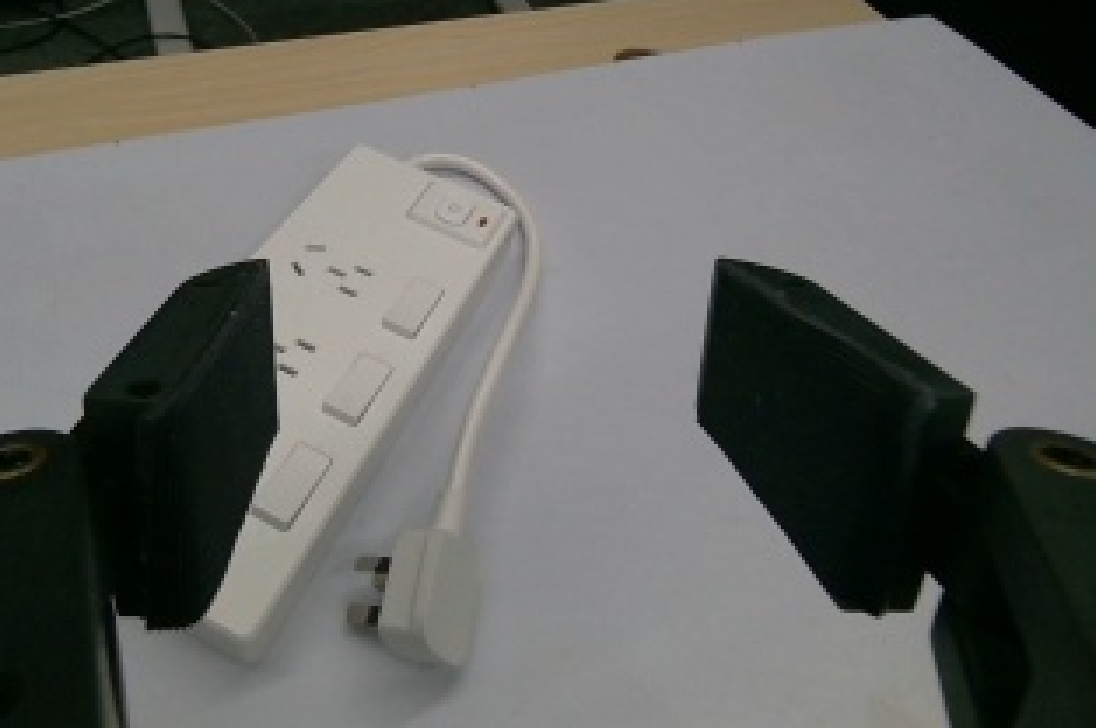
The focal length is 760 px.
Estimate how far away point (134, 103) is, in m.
0.43
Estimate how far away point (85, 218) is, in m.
0.35
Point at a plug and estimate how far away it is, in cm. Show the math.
Position in the image: (421, 617)
Edges: (407, 657), (426, 528)
Apparent size = √((426 - 407)² + (657 - 528)²) = 130 px
Real size ≈ 3.7 cm
Distance = focal length · real size / apparent size = 760 · 3.7 / 130 = 21.6 cm
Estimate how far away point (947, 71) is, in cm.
52.4
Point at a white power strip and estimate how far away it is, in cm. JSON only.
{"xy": [383, 253], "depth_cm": 32.1}
